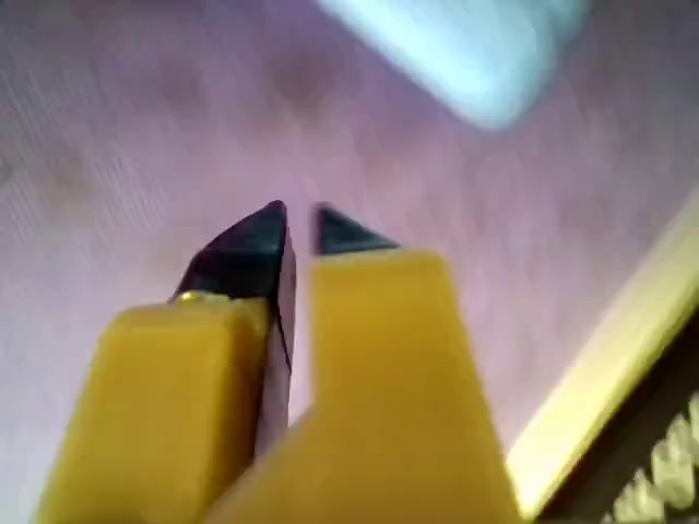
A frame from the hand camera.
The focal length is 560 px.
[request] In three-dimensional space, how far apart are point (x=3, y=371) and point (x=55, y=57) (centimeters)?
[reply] 11.5 centimeters.
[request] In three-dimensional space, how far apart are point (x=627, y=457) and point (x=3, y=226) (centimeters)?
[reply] 40.8 centimeters.
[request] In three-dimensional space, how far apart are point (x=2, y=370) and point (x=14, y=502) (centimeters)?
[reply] 6.2 centimeters.
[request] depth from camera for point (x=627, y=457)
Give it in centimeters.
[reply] 40.4 centimeters.
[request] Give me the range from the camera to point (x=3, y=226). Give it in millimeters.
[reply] 191 millimeters.
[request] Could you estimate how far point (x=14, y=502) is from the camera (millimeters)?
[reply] 228 millimeters.
